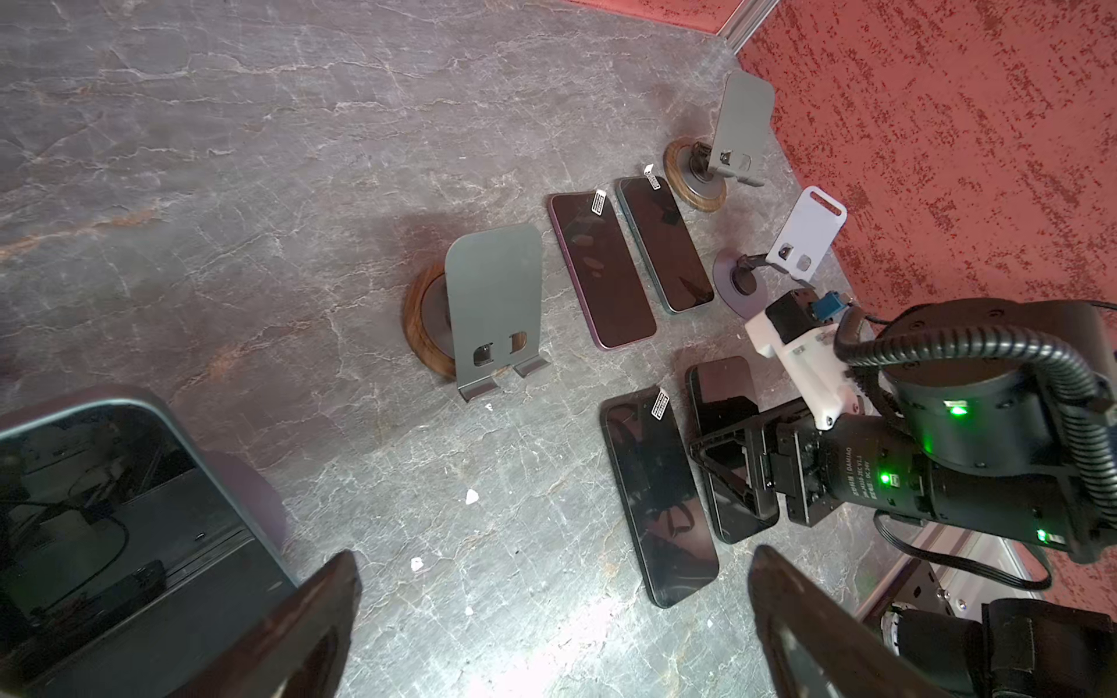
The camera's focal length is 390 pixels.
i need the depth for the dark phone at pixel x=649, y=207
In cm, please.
I'd say 42.4 centimeters.
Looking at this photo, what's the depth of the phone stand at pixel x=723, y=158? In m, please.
Maybe 0.432 meters.
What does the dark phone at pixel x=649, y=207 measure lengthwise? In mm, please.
It's 146 millimeters long.
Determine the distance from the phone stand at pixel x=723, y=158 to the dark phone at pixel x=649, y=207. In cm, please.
Just about 9.9 centimeters.
